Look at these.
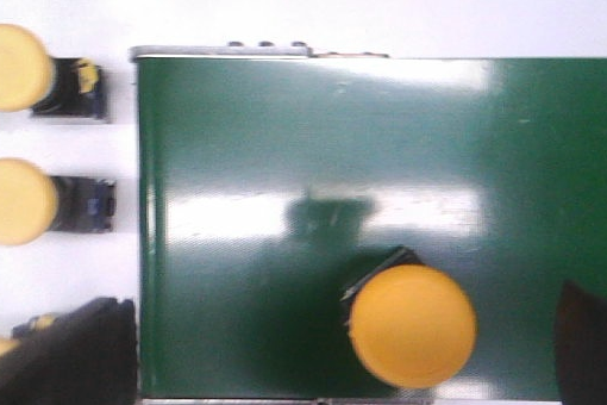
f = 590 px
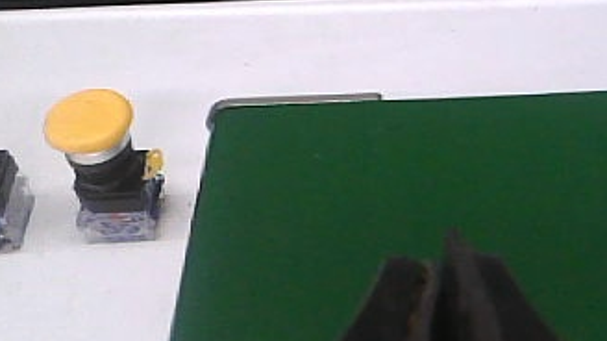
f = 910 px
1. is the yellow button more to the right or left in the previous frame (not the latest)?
right
